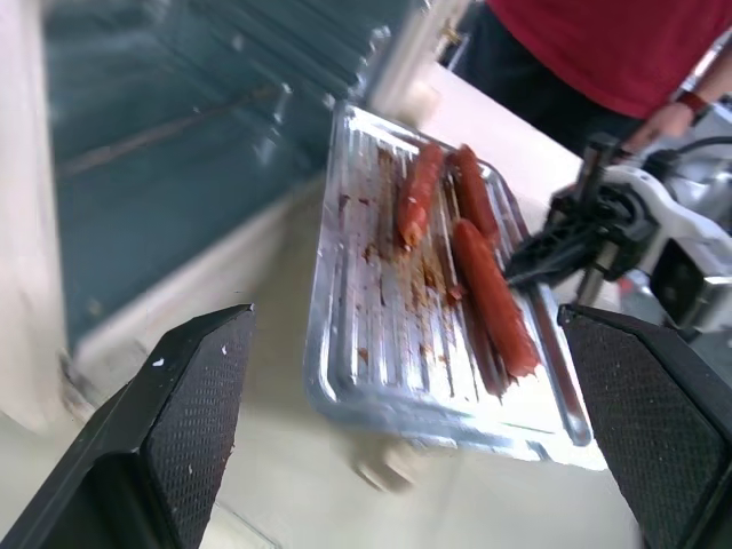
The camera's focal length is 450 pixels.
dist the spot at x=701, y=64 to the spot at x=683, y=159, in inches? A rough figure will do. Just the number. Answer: 28
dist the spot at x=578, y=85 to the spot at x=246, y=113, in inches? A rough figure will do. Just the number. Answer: 28
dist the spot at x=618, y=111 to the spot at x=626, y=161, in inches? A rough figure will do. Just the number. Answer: 26
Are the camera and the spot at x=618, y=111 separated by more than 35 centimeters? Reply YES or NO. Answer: YES.
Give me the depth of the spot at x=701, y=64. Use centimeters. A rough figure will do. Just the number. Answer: 80
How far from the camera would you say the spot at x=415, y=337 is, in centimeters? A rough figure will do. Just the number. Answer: 20
